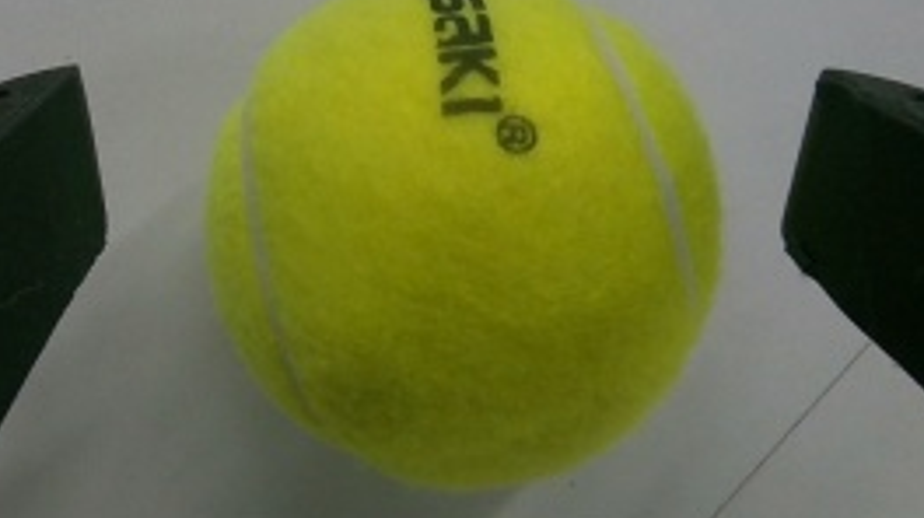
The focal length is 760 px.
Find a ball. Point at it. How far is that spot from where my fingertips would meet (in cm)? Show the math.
Where the fingertips would meet: at (429, 135), depth ≈ 10.8 cm
Ball: at (460, 225), depth ≈ 7.1 cm
Ahead = object depth - fingertip depth = 7.1 - 10.8 = -3.7 cm
Right of the fingertips ≈ 0.1 cm
Down from the fingertips ≈ 1.0 cm
Total distance = sqrt(ahead^2 + right^2 + down^2) = sqrt((-3.7)^2 + 0.1^2 + 1.0^2) = 3.8 cm
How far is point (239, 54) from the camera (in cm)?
13.6
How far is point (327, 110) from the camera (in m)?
0.076
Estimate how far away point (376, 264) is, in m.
0.072
